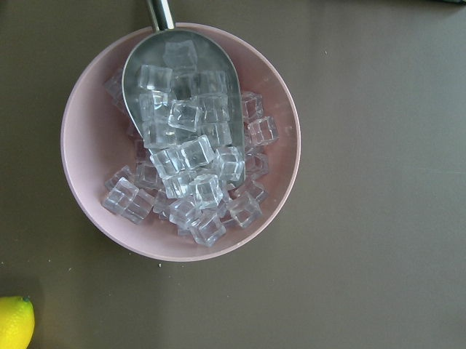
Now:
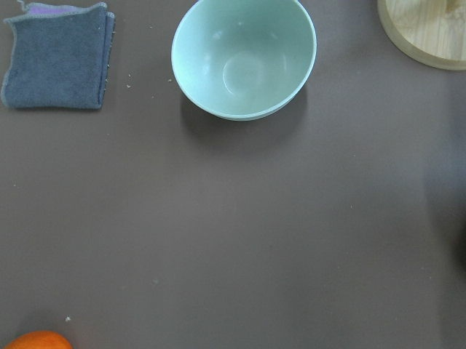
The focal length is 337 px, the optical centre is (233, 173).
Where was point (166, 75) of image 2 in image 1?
out of view
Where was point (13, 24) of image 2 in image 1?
out of view
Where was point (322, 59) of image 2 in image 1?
out of view
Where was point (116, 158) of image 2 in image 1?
out of view
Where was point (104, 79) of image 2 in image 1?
out of view
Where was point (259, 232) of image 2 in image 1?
out of view
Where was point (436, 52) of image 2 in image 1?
out of view
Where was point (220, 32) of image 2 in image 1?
out of view
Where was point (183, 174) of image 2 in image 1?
out of view
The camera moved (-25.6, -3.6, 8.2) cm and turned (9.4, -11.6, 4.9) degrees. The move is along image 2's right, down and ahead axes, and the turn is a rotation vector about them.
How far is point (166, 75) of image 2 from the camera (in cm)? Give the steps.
Match in image 1: out of view, so can't triangulate
Depth by eye ≈ 37.8 cm
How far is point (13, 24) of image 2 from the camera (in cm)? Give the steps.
Match in image 1: out of view, so can't triangulate
Depth by eye ≈ 40.8 cm
